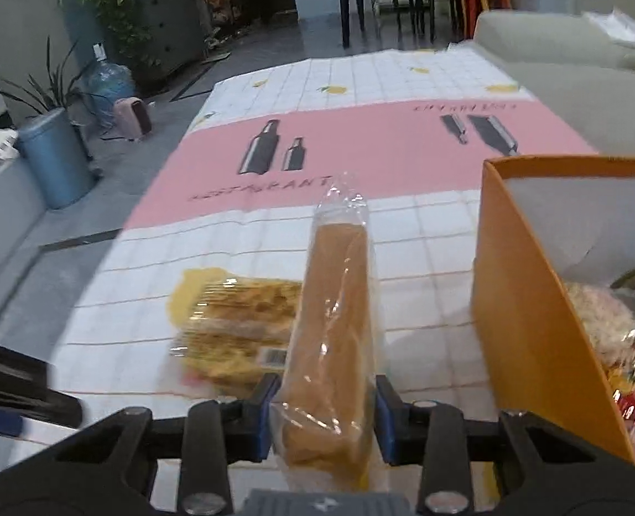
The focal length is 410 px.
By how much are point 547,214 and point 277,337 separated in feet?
0.603

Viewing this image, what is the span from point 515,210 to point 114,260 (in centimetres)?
38.5

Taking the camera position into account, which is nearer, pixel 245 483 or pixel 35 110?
pixel 245 483

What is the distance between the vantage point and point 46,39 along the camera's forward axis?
1740 millimetres

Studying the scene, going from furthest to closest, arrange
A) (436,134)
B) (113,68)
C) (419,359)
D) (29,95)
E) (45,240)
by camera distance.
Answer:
(113,68) → (29,95) → (45,240) → (436,134) → (419,359)

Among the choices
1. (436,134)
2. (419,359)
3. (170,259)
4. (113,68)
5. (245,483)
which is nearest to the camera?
(245,483)

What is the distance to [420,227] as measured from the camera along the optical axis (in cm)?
36.0

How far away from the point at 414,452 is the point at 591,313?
6.52 inches

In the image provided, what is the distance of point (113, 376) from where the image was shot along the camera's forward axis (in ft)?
0.922

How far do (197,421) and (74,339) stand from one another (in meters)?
0.309

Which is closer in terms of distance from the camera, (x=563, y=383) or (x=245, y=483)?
(x=563, y=383)

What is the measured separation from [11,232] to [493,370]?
178.2cm

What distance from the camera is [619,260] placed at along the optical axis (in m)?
0.245

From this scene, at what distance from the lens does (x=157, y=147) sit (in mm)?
1823

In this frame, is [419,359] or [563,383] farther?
[419,359]

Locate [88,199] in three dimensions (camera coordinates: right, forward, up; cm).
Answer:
(-95.7, 153.7, 25.6)

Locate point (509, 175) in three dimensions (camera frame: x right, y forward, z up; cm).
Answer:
(10.7, 21.2, 4.8)

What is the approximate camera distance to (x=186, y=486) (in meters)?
0.058

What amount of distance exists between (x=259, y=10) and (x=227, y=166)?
17.541 ft

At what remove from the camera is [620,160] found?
0.200 m

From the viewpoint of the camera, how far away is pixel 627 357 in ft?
0.627

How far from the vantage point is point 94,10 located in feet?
7.043

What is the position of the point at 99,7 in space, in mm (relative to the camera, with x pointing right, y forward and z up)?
(-1479, 2160, 1734)
